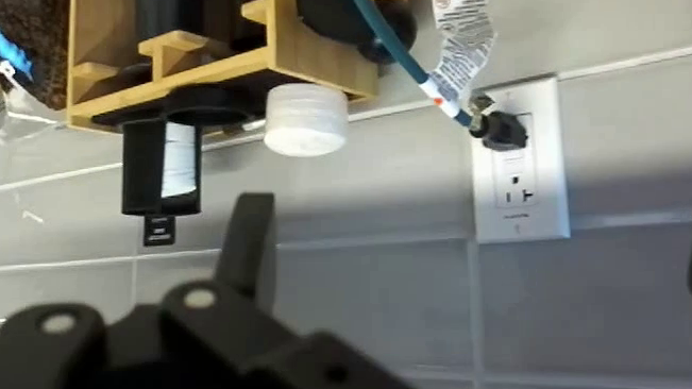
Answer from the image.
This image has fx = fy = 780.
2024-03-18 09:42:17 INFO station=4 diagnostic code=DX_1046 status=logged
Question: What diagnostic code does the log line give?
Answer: DX_1046

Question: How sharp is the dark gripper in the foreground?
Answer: Blurry and out of focus

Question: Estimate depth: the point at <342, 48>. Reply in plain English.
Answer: Somewhere near 58.2cm.

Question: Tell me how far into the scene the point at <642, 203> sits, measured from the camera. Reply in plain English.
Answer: Looks like 50.7cm.

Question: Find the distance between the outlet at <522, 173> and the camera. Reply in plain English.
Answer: It's 55.2cm away.

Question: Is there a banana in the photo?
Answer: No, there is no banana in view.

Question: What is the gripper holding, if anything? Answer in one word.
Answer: Nothing

